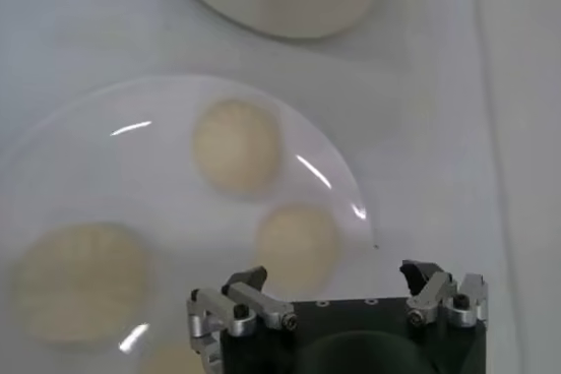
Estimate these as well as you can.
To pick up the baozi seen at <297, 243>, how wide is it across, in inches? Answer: 3.3 inches.
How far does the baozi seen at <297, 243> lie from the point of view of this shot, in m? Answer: 0.331 metres.
